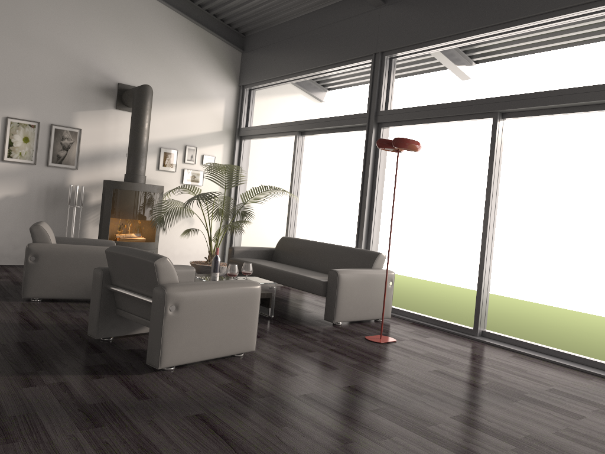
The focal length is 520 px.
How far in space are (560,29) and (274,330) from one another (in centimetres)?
484

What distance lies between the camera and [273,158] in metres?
9.42

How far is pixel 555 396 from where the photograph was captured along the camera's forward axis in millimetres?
3531

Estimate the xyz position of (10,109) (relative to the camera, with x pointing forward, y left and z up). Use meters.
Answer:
(6.82, 3.80, 1.27)

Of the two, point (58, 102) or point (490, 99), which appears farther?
point (58, 102)

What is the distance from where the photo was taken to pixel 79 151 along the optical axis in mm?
7340

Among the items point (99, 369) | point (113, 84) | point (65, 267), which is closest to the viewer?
point (99, 369)

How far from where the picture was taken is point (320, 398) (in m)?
3.07

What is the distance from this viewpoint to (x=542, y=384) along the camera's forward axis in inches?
149

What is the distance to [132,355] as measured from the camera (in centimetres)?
355

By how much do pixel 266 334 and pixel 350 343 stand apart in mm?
712

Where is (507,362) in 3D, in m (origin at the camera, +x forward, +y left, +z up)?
(4.30, -1.68, -1.28)

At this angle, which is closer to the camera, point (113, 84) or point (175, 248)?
point (113, 84)

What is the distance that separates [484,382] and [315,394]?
4.40 ft

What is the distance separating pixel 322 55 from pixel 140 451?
5916mm

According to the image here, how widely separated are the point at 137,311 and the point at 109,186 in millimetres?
3842

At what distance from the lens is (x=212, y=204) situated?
27.7 ft

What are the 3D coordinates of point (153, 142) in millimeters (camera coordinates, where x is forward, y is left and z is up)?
(8021, 2286, 979)

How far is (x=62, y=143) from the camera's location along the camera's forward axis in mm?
7213

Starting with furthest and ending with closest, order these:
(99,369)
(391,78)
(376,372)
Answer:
(391,78)
(376,372)
(99,369)

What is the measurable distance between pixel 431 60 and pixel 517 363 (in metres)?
4.94

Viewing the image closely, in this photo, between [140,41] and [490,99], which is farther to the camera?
[140,41]

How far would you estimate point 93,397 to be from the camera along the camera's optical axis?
9.08ft
